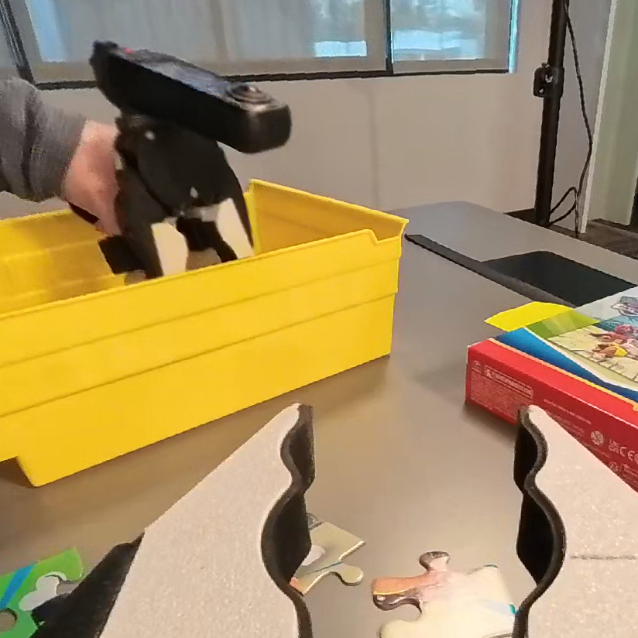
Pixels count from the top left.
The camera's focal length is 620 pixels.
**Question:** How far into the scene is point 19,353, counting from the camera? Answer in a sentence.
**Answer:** Point 19,353 appears at a camera distance of 34cm.

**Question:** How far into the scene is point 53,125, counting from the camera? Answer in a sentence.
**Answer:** Point 53,125 appears at a camera distance of 46cm.

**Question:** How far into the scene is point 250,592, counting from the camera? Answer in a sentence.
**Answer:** Point 250,592 appears at a camera distance of 8cm.

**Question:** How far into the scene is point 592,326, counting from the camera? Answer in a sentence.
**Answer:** Point 592,326 appears at a camera distance of 42cm.

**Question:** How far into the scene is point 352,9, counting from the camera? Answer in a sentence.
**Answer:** Point 352,9 appears at a camera distance of 325cm.

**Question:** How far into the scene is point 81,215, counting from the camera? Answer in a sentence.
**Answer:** Point 81,215 appears at a camera distance of 50cm.

